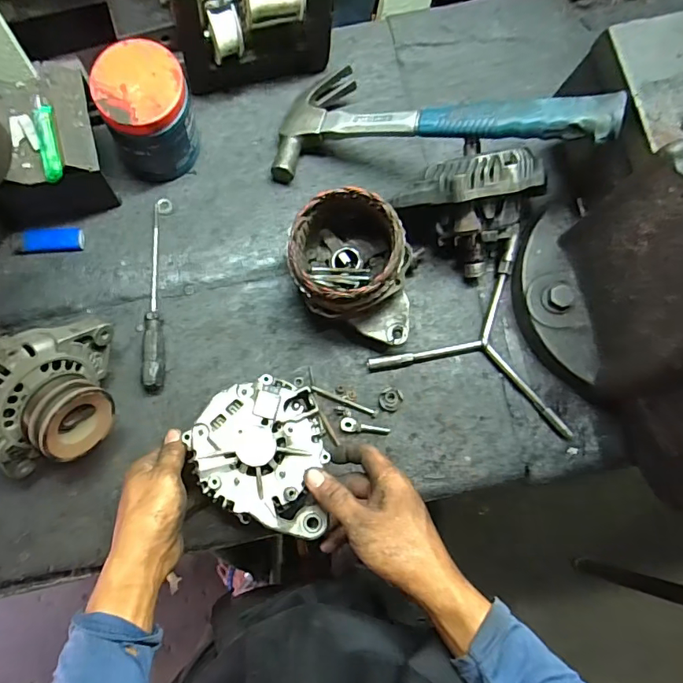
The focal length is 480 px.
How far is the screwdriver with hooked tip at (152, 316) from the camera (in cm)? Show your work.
Opposite edges: (159, 198), (151, 394)
Actual span parallel to the image plane ≈ 22.1 cm
Span in pixels = √((159 − 151)² + (394 − 198)²) = 196 px
Depth = focal length × actual span / span in pixels = 480 × 22.1 / 196 = 54.1 cm
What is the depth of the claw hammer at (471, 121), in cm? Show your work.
Opposite edges: (277, 139), (623, 94)
Actual span parallel to the image plane ≈ 35.7 cm
Span in pixels = √((623 − 277)² + (139 − 94)²) = 349 px
Depth = focal length × actual span / span in pixels = 480 × 35.7 / 349 = 49.1 cm
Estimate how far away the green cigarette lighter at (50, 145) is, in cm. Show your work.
Opposite edges: (39, 96), (56, 183)
Actual span parallel to the image plane ≈ 8.9 cm
Span in pixels = √((56 − 39)² + (183 − 96)²) = 89 px
Depth = focal length × actual span / span in pixels = 480 × 8.9 / 89 = 48.0 cm
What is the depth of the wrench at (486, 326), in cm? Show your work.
Opposite edges: (515, 233), (573, 442)
Actual span parallel to the image plane ≈ 24.2 cm
Span in pixels = √((573 − 515)² + (442 − 233)²) = 217 px
Depth = focal length × actual span / span in pixels = 480 × 24.2 / 217 = 53.5 cm
